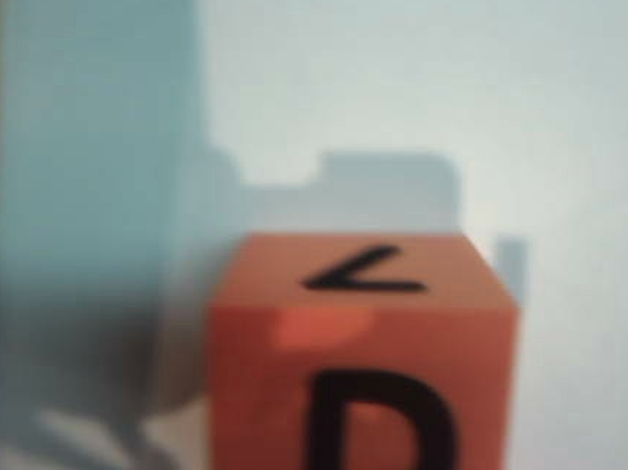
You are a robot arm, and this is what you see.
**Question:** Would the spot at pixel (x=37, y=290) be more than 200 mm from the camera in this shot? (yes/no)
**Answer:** no

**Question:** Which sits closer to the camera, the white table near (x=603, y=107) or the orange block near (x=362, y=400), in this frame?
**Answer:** Between the white table near (x=603, y=107) and the orange block near (x=362, y=400), the one more in the foreground is the orange block.

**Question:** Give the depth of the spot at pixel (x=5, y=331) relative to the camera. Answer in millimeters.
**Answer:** The range from the camera to the spot at pixel (x=5, y=331) is 164 mm.

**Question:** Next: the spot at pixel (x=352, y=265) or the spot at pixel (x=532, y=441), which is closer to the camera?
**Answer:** The spot at pixel (x=352, y=265) and the spot at pixel (x=532, y=441) differ in depth, and the closer of them is the spot at pixel (x=352, y=265).

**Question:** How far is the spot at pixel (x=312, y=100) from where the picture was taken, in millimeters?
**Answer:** The camera is separated from the spot at pixel (x=312, y=100) by 148 mm.

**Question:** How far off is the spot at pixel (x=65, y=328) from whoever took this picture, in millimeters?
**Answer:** From the lens, the spot at pixel (x=65, y=328) is about 163 mm away.

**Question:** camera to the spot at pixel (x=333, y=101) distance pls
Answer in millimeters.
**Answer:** The photo places the spot at pixel (x=333, y=101) at a depth of 148 mm.

